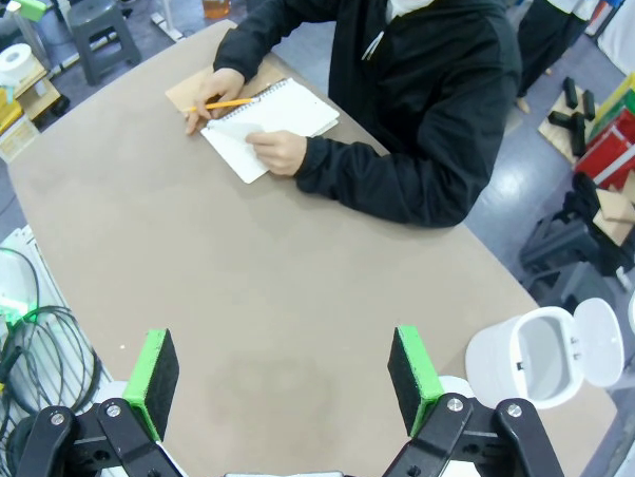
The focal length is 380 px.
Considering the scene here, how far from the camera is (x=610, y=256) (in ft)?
3.765

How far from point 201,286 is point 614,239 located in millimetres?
1407

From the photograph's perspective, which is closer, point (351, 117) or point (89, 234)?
point (89, 234)

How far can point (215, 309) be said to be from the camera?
54.6 centimetres

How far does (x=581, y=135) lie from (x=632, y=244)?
991 mm

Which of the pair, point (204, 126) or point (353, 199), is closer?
point (353, 199)

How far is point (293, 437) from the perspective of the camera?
1.598ft

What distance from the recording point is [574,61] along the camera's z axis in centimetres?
227.8

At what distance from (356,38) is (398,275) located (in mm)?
431

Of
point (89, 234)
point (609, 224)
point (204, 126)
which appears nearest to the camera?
point (89, 234)

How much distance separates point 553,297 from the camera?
116.2 cm

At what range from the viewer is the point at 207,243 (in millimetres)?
583

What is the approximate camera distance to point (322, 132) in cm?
67.8

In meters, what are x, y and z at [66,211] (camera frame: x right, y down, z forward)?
(-0.444, -0.050, 0.580)

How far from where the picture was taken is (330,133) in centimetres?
68.0

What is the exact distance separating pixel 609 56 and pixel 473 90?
3.431 m

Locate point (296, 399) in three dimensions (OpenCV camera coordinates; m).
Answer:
(-0.029, 0.226, 0.508)

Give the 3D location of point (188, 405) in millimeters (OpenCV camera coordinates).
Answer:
(-184, 237, 490)

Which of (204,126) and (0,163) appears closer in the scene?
(204,126)

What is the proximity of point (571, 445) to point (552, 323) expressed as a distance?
0.266m

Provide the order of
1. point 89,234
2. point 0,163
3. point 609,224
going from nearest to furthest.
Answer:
point 89,234 → point 609,224 → point 0,163

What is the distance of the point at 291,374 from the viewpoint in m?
0.522

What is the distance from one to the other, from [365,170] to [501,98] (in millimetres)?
243
